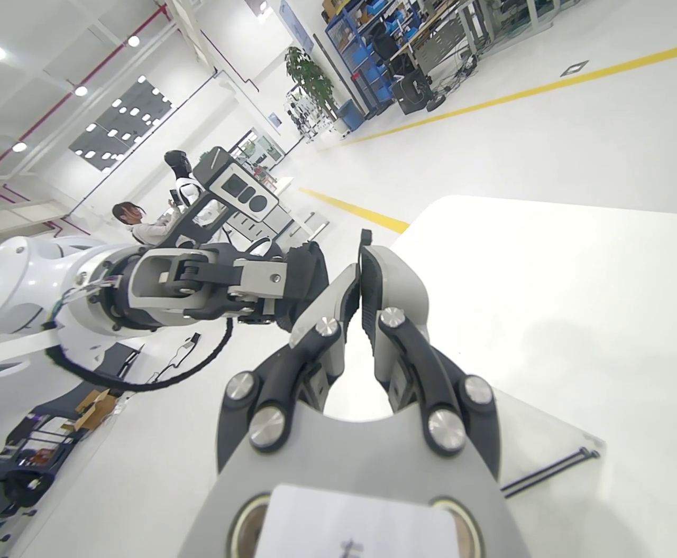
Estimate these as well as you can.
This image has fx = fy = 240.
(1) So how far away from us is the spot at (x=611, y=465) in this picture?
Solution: About 0.18 meters
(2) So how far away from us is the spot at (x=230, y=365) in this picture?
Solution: About 2.16 meters
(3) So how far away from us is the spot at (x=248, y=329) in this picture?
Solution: About 2.39 meters
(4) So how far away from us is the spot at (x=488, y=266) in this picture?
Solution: About 0.35 meters
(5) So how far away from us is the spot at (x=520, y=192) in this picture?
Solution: About 1.32 meters
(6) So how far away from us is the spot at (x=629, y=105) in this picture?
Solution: About 1.23 meters
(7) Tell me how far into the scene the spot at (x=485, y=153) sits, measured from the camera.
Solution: About 1.76 meters
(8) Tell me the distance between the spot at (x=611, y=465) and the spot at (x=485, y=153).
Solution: About 2.00 meters
